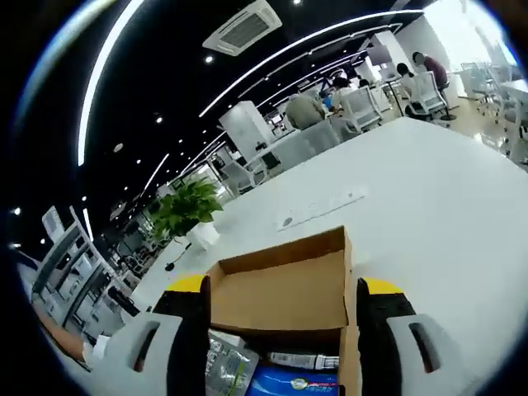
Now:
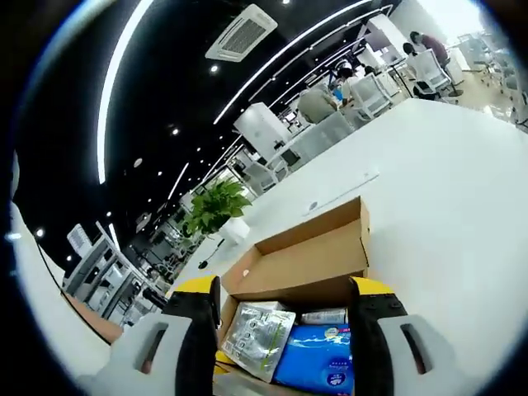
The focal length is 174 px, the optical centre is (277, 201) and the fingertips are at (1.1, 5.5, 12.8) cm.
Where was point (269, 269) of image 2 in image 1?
[234, 293]
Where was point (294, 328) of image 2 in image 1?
[258, 370]
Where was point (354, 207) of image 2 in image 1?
[336, 237]
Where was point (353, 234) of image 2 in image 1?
[332, 269]
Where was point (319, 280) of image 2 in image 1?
[288, 329]
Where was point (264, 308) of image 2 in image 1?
[225, 341]
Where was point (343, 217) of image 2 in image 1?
[323, 246]
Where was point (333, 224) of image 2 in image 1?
[311, 253]
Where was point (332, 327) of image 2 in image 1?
[299, 377]
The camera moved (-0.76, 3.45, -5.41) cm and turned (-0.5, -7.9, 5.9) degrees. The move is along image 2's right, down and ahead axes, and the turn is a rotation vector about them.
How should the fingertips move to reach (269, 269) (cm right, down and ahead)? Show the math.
Match in image 1: (234, 293)
Lens distortion: too large to triangulate
Depth ~ 34.5 cm
Right of the camera ~ -1.7 cm
Down from the camera ~ 14.3 cm
Offset = (right, down, depth) - fingertips = (-1.7, 14.3, 34.5) - (1.1, 5.5, 12.8) = (-2.8, 8.8, 21.7) cm
Would closing now pinch that exact spot? no
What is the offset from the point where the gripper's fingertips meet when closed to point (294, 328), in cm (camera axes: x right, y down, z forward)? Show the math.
Match in image 1: (258, 370)
Lens distortion: too large to triangulate
Depth ~ 19.2 cm
Right of the camera ~ 2.4 cm
Down from the camera ~ 17.6 cm
Offset = (right, down, depth) - fingertips = (2.4, 17.6, 19.2) - (1.1, 5.5, 12.8) = (1.3, 12.1, 6.4) cm
Would closing now pinch that exact spot? no
